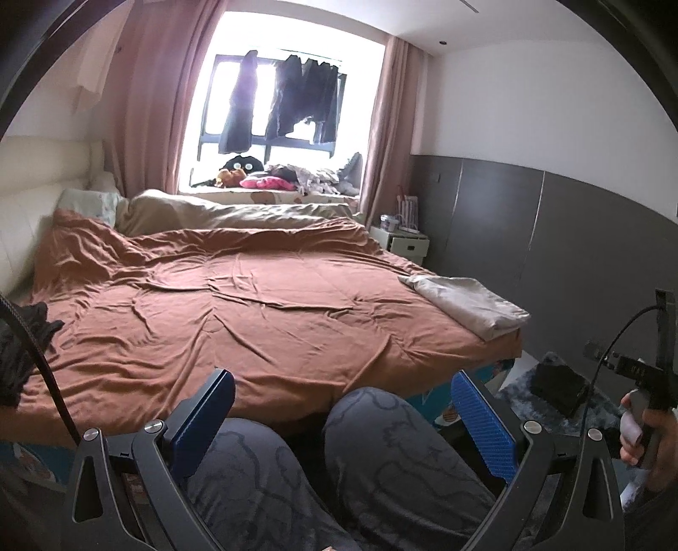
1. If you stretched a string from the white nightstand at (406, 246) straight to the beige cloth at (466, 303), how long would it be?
The estimated distance from the beige cloth at (466, 303) to the white nightstand at (406, 246) is 133.1 cm.
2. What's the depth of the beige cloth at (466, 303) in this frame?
The distance between the lens and the beige cloth at (466, 303) is 71.3 cm.
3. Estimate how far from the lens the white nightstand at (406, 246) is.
The white nightstand at (406, 246) lies at roughly 197.4 cm from the camera.
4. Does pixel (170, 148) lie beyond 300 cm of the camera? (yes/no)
No
